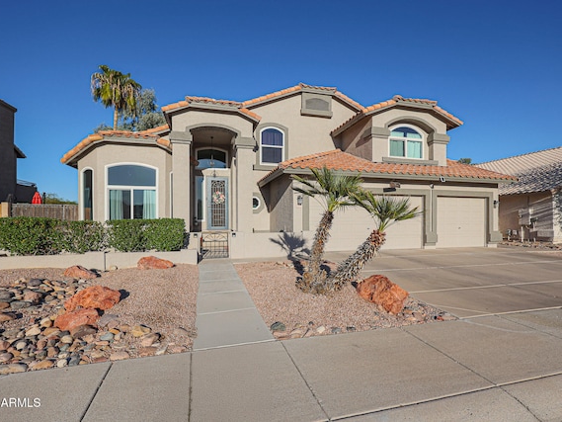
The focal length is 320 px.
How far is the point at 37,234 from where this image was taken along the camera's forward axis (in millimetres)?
8856

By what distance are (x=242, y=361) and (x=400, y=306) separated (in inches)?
117

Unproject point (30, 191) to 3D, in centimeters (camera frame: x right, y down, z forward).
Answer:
(-1957, -155, 2491)

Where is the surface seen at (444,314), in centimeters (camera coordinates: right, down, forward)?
(281, 177, 536)

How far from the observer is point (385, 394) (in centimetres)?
312

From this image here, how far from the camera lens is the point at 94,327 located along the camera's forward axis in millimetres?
4764

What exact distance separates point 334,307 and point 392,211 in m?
1.99

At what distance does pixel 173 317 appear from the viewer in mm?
5332

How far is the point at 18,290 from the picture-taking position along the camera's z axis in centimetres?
658

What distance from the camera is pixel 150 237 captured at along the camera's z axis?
32.8 ft

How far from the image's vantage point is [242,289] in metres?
7.33

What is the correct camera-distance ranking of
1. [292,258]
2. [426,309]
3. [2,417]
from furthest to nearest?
[292,258], [426,309], [2,417]

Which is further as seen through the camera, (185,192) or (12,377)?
(185,192)

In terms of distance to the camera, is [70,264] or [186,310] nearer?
[186,310]

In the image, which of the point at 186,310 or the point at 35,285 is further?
the point at 35,285

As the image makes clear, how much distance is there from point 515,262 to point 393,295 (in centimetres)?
782

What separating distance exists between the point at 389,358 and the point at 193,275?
19.9 feet

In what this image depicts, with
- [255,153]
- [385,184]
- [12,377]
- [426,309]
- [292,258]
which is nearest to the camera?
[12,377]

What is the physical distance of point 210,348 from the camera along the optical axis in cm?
423

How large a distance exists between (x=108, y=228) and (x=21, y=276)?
8.12 ft

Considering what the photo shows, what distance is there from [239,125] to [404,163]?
8.09 m

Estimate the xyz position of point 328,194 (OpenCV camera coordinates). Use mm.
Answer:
(913, -326, 6058)

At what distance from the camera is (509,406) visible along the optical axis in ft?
9.59
